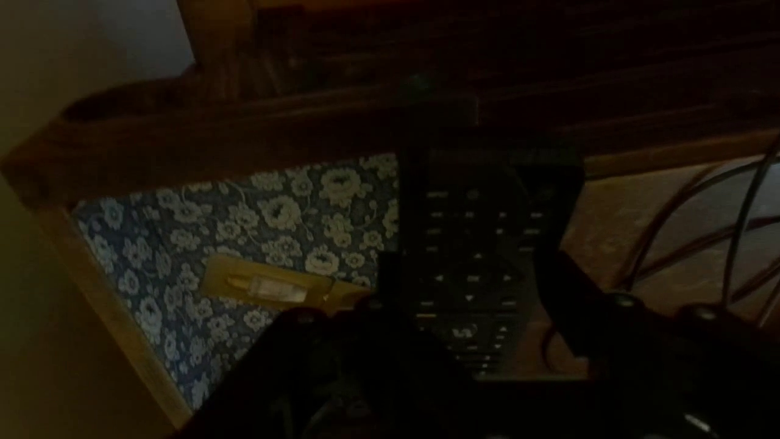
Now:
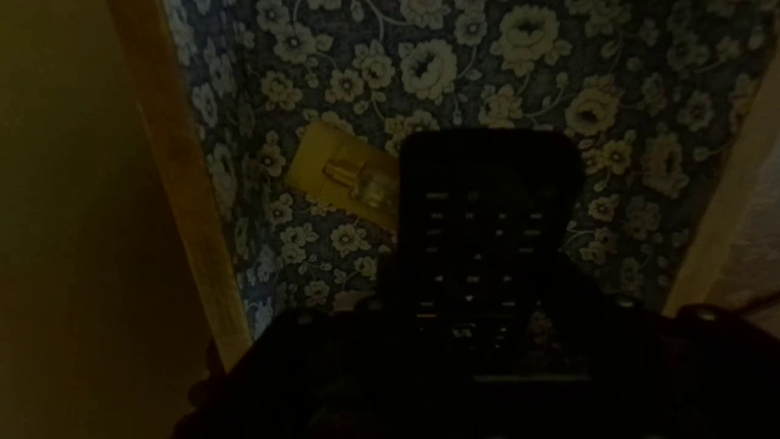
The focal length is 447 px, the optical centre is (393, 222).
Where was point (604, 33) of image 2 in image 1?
[391, 176]
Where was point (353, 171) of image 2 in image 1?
[246, 279]
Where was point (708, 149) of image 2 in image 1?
hidden
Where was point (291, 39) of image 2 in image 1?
[184, 210]
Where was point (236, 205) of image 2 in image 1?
[162, 328]
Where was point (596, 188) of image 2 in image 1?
hidden
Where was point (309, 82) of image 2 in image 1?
[203, 231]
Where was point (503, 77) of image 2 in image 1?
[333, 209]
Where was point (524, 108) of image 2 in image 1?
[353, 224]
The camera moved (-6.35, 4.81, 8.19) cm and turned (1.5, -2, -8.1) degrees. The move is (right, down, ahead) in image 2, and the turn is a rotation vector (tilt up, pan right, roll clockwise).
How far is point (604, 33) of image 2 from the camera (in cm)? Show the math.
In image 1: (391, 176)
Lens distortion: small
Without the rotation = (391, 176) rotated by (-1.5, 2, 8.1) degrees = (412, 189)
Parallax in x = 412 − 604 = -192 px
Pixels from centre = 412 − 393 = 19 px
Depth = (focal length × move right − pixels from centre × move ahead) ÷ parallax = (447 × (-6.35) − 19 × 8.19) ÷ (-192) = (-2838.45 − 155.61) ÷ (-192) = -2994.06 ÷ (-192) = 15.6 cm
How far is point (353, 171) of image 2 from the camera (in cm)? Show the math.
In image 1: (246, 279)
Lens distortion: small
Without the rotation = (246, 279) rotated by (-1.5, 2, 8.1) degrees = (255, 270)
Parallax in y = 270 − 171 = 99 px
Pixels from centre = 270 − 222 = 48 px
Depth = (focal length × move down − pixels from centre × move ahead) ÷ parallax = (447 × 4.81 − 48 × 8.19) ÷ 99 = (2150.07 − 393.12) ÷ 99 = 1756.95 ÷ 99 = 17.7 cm
